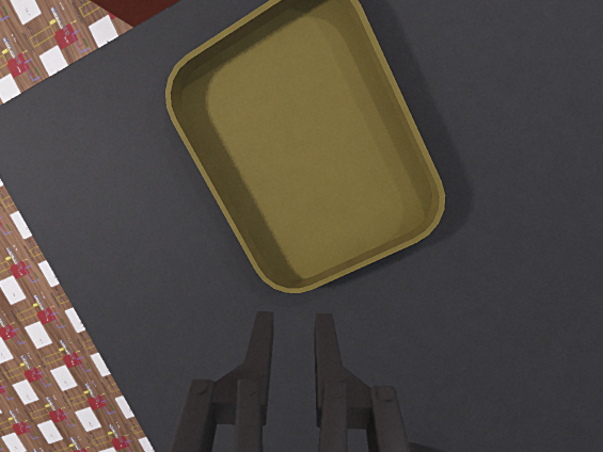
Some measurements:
[request] Find the real distance, not the image one, between the tray @ column 306, row 138 and point column 445, row 91.
[reply] 13.5 centimeters
[request] Tell me how far it is between point column 562, row 191 and point column 237, row 147.
[reply] 31.7 centimeters
[request] What's the camera depth reading for the tray @ column 306, row 138?
[reply] 34.6 centimeters
[request] Can you estimate how far point column 246, row 92 is from point column 135, row 87?
[reply] 11.7 centimeters
